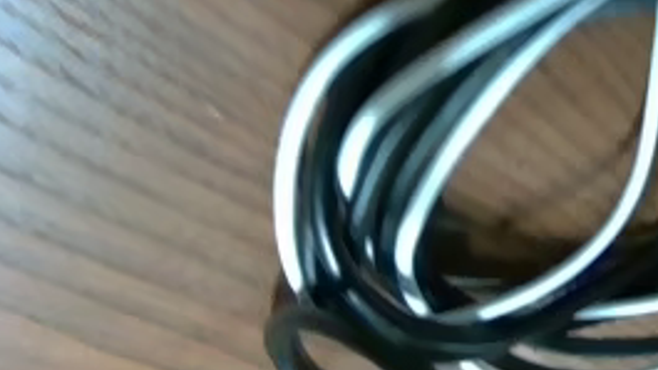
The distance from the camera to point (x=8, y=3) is 11 cm.
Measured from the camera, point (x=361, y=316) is 14 cm away.
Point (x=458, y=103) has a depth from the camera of 11 cm.
